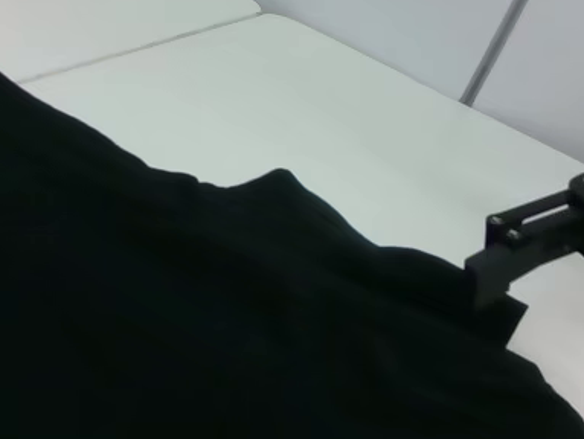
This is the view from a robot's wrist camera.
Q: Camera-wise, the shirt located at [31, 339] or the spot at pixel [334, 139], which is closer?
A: The shirt located at [31, 339].
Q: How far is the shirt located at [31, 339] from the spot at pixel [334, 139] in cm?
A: 33.4 cm.
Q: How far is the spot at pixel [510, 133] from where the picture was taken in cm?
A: 78.9 cm.
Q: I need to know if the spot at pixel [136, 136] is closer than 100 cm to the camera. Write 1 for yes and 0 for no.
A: 1
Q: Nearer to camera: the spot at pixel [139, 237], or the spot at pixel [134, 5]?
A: The spot at pixel [139, 237].
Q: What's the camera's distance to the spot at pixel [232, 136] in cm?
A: 58.7 cm.
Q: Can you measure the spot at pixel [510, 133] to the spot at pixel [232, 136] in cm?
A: 29.6 cm.
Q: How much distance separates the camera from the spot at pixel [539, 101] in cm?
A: 79.6 cm.
